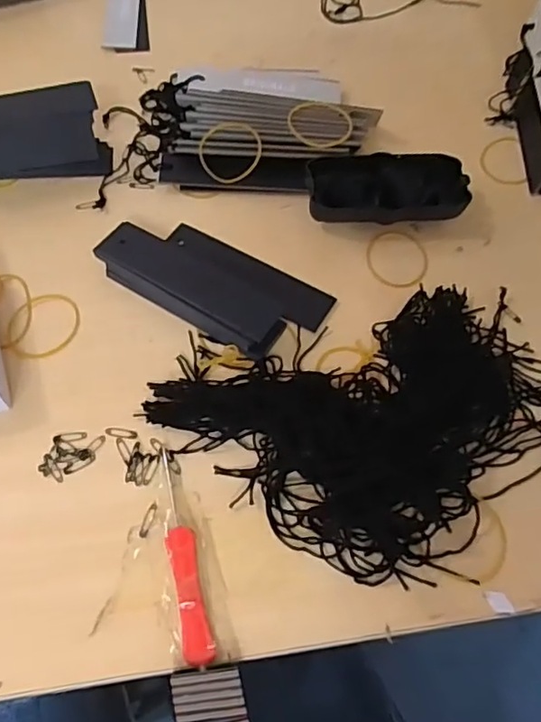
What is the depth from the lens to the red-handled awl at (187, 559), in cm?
30.5
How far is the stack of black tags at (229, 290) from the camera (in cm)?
38.2
